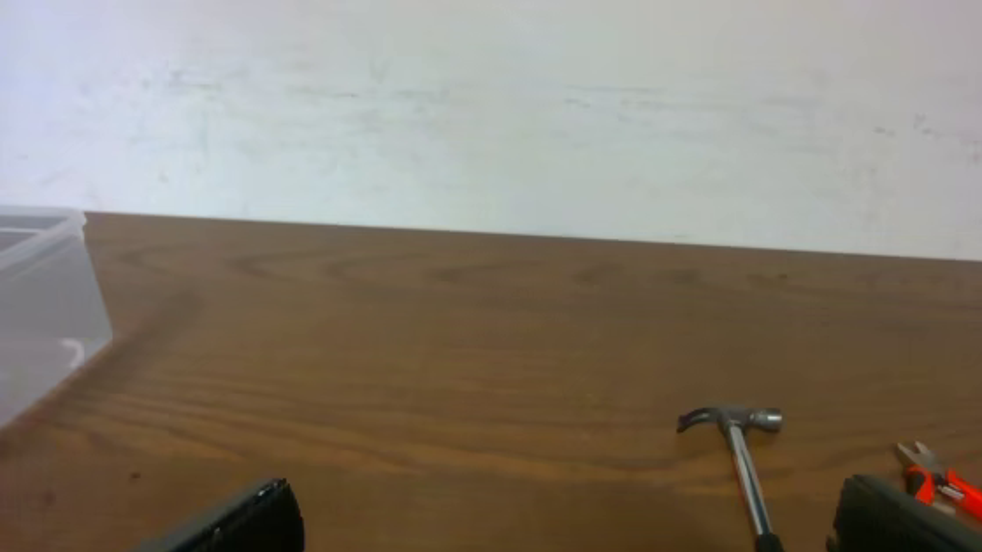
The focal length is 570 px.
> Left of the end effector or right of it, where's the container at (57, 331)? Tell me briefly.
Left!
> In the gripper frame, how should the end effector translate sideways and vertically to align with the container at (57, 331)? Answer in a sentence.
Move 32.1 cm left and 8.8 cm down.
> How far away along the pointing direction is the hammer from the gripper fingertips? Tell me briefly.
Estimated 22.8 cm.
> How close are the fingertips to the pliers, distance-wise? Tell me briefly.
Approximately 30.8 cm.
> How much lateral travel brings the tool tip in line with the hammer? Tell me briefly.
Maybe 11.1 cm right.
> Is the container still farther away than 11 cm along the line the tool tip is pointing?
Yes.
